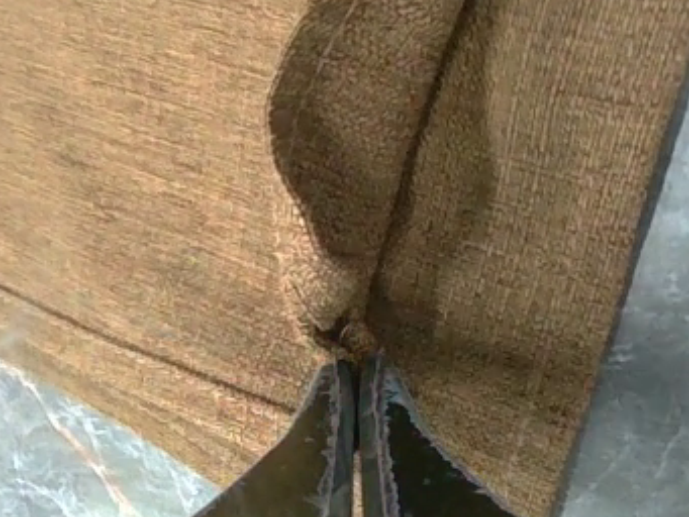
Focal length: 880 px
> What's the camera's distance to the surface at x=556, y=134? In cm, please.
13.2 cm.
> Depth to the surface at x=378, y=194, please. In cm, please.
14.4 cm.
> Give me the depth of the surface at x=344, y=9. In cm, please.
13.5 cm.
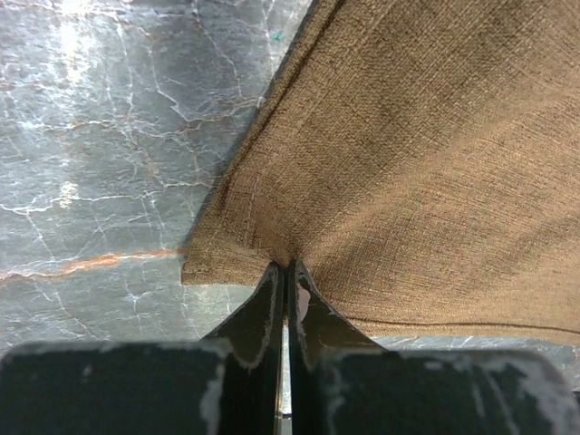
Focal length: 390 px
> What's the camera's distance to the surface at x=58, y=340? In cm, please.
17.1 cm.
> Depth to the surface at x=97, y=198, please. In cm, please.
12.5 cm.
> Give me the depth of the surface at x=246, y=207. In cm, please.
14.0 cm.
